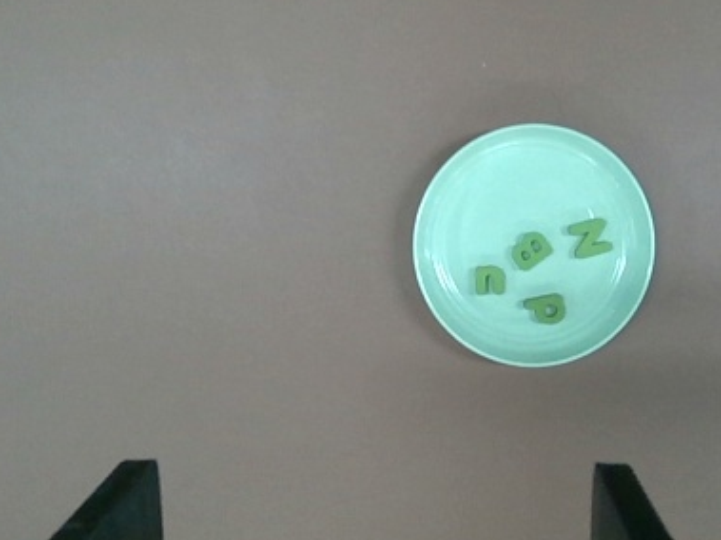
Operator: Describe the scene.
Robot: A pale green round plate sits on a plain grey-brown surface, holding four small green letter-shaped pieces. The rest of the surface is mostly empty. Two dark gripper fingers show at the bottom edge of the view.
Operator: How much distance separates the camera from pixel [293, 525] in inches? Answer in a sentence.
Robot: The camera is 25.6 inches from pixel [293, 525].
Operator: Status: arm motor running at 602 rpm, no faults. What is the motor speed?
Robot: The arm motor is running at 602 rpm.
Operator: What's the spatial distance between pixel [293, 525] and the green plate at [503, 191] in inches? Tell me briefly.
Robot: Somewhere around 13.3 inches.
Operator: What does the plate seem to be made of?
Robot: It looks like glossy plastic or glazed ceramic.
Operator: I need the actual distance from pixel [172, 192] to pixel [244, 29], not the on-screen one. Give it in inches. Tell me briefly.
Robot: Estimated: 5.9 inches.
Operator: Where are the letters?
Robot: The green letters are on the round plate.
